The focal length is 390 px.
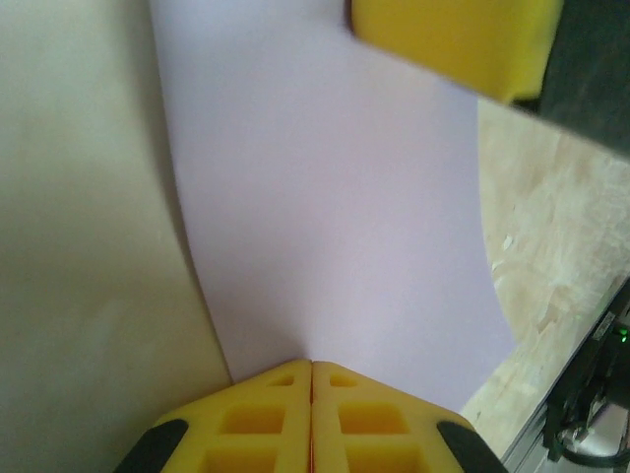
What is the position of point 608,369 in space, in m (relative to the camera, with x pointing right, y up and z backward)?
(0.240, -0.103, -0.306)

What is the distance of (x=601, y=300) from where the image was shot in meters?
0.31

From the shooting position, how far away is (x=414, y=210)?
109mm

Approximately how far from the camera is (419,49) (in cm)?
6.7

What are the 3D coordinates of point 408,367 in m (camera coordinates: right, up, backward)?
(0.033, -0.042, -0.126)

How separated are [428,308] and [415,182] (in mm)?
45

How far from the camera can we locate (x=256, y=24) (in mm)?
65

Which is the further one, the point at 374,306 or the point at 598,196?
the point at 598,196

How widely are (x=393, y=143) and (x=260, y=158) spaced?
39mm

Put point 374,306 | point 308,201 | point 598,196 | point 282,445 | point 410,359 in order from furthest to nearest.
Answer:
point 598,196
point 410,359
point 374,306
point 308,201
point 282,445

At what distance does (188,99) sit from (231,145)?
0.034 ft

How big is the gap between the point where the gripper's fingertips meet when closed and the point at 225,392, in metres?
0.03

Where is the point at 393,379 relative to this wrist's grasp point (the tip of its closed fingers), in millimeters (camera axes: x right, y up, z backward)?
(26, -10, -29)

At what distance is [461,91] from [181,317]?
0.10m

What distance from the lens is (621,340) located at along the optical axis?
1.031 ft

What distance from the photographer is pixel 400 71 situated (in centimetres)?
9.2

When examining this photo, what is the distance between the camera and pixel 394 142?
0.10m

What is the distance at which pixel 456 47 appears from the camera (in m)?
0.06

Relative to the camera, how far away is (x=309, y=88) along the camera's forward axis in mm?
76

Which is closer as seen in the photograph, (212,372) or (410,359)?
(212,372)

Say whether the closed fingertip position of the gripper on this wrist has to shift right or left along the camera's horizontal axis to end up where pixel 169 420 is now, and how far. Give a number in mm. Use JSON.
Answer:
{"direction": "left", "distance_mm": 24}

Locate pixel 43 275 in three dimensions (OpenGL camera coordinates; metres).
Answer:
(-0.037, -0.005, -0.054)

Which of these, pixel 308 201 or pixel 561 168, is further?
pixel 561 168

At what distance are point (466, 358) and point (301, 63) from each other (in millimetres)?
133

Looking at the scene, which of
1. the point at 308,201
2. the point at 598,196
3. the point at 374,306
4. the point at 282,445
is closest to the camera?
the point at 282,445

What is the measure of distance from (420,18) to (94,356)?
0.08m

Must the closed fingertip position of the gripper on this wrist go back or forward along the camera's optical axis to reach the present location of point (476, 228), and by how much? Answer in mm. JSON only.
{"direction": "forward", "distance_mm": 42}
